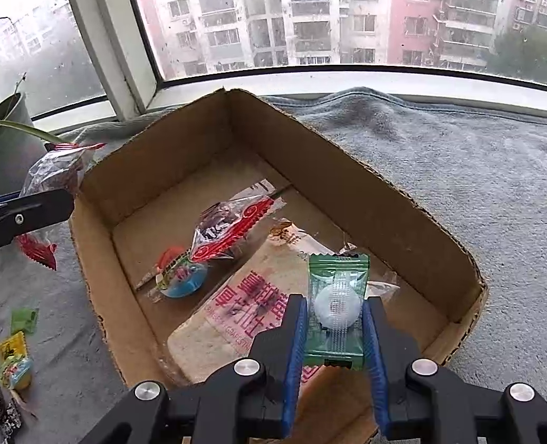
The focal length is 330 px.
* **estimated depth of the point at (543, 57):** 25 cm
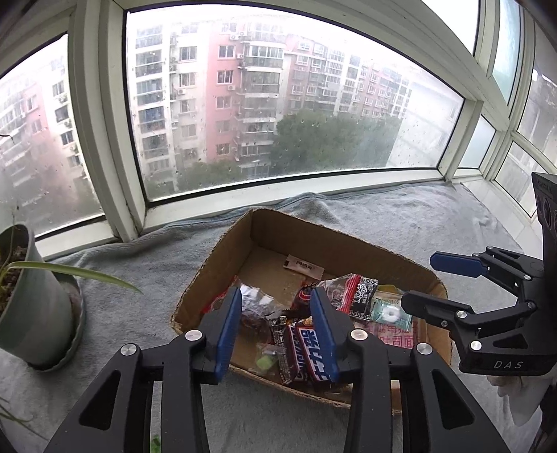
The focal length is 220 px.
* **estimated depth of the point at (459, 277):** 30 cm
